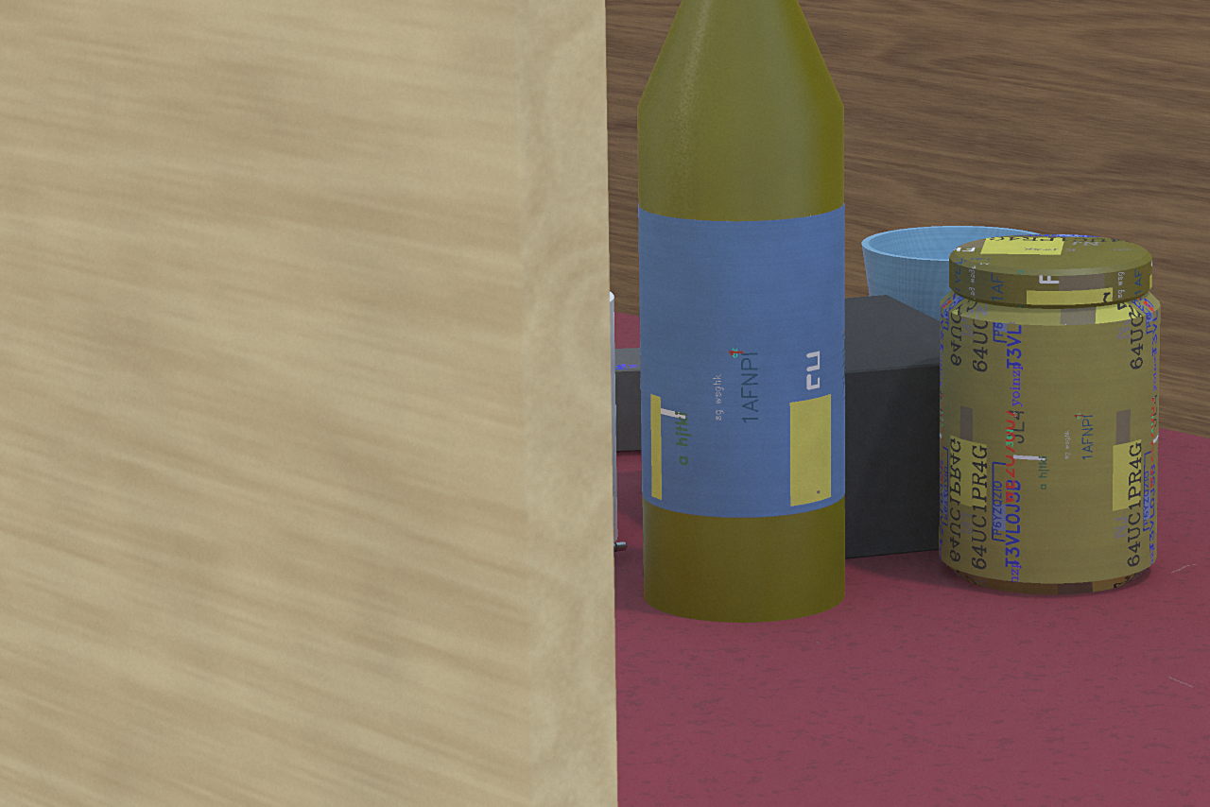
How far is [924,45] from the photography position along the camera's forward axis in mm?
2060

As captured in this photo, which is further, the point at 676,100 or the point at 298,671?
the point at 676,100

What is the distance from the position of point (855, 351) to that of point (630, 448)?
0.596 feet

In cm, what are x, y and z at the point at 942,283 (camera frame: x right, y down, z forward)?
(14.3, -5.1, 168.5)

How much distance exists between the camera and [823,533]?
4.808 ft

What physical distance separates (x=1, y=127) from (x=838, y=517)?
28.20 inches

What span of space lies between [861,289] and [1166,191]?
0.228m

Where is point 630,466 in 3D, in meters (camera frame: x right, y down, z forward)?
(0.011, 0.027, 1.700)

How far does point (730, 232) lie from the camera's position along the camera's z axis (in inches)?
56.20

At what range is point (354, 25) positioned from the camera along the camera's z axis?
27.58 inches

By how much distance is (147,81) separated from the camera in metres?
0.753

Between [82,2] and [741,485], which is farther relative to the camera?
[741,485]

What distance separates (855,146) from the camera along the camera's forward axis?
2110 mm

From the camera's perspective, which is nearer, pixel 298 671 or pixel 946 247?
pixel 298 671

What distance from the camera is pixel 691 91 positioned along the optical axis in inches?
56.13

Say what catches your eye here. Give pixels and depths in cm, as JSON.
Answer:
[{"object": "jar", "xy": [1048, 413], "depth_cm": 146.9}]

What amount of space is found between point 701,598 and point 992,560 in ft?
0.374

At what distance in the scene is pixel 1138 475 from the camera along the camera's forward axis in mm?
1488
